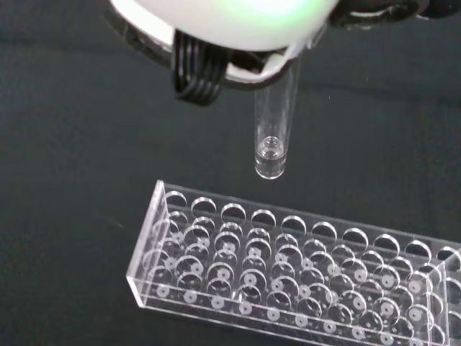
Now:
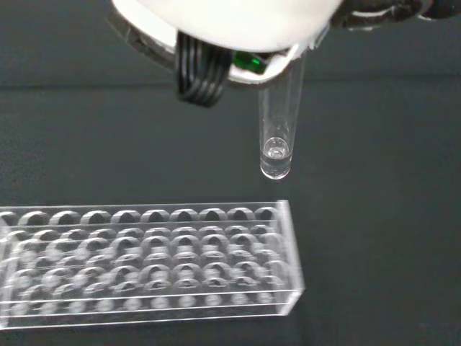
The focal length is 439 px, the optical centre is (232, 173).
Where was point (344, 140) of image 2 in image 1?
out of view
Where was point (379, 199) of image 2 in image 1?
out of view
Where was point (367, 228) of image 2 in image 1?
out of view
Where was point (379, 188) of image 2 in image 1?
out of view
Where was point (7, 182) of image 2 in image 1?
[164, 159]
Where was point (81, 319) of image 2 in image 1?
[220, 315]
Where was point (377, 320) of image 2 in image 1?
out of view
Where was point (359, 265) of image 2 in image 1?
out of view
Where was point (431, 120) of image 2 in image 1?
out of view
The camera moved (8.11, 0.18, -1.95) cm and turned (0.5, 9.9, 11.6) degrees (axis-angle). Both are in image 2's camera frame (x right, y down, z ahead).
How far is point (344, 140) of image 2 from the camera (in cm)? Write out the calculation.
In image 1: out of view, so can't triangulate
Depth by eye ≈ 52.9 cm
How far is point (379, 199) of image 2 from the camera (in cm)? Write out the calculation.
In image 1: out of view, so can't triangulate
Depth by eye ≈ 48.7 cm
